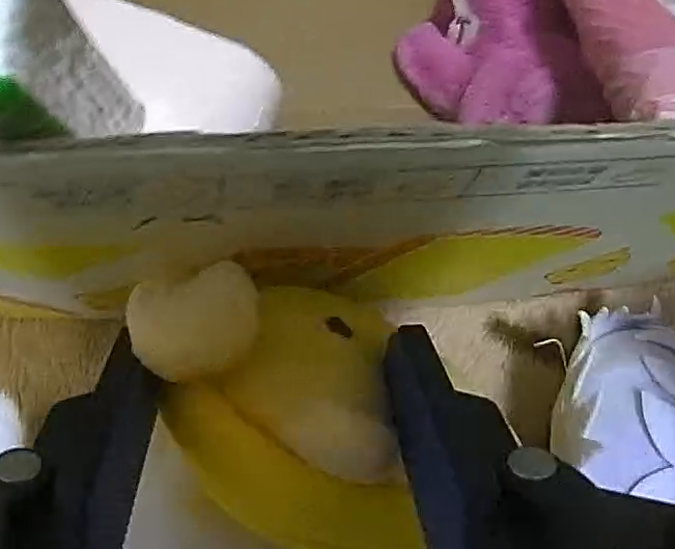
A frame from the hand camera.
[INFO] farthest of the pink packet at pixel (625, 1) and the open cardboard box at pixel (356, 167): the pink packet
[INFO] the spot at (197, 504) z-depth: 13.9 cm
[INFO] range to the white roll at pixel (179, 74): 14.8 cm
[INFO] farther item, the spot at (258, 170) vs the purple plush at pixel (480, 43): the purple plush at pixel (480, 43)
